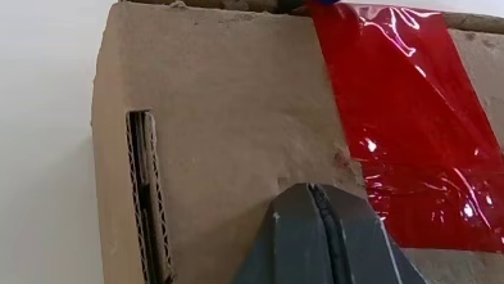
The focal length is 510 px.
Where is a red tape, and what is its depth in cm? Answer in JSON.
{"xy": [441, 188], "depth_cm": 11.6}
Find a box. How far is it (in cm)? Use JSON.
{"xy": [217, 115], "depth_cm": 10.3}
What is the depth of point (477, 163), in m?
0.123
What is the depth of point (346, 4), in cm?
13.1
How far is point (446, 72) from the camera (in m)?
0.133
